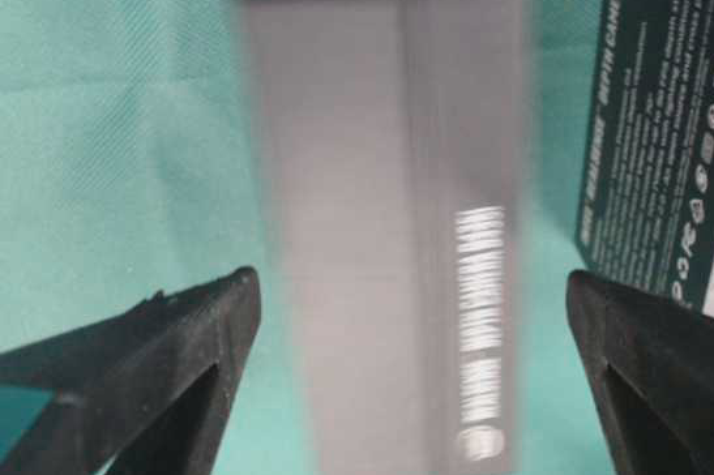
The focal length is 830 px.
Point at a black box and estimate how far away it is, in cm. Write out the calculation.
Position in the image: (392, 210)
Opposite edges: (271, 221), (519, 217)
Apparent size = √((519 − 271)² + (221 − 217)²) = 248 px
Physical size ≈ 5.0 cm
Depth = focal length × physical size ÷ apparent size = 830 × 5.0 ÷ 248 = 16.7 cm
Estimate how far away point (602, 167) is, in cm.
25.8
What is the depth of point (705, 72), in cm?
18.5
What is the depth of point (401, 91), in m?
0.153
